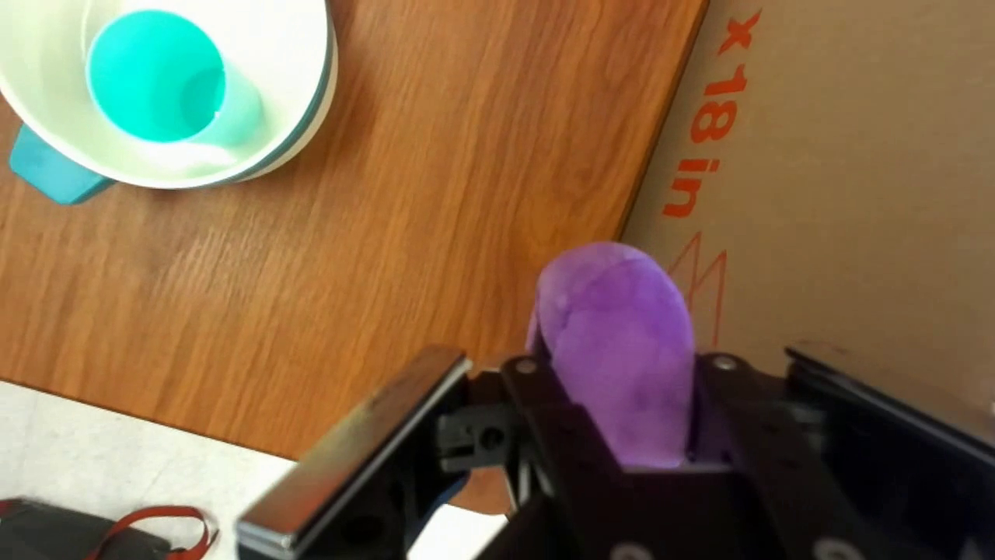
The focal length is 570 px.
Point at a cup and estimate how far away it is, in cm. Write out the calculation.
Location: (171, 92)
Edge pixels: (123, 130), (215, 46)
Apparent size = √((215 - 123)² + (130 - 46)²) = 125 px
Actual size ≈ 4.7 cm
Distance = focal length · actual size / apparent size = 570 · 4.7 / 125 = 21.4 cm
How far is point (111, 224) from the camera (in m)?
0.272
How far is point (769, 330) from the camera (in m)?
0.226
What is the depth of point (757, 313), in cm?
23.4
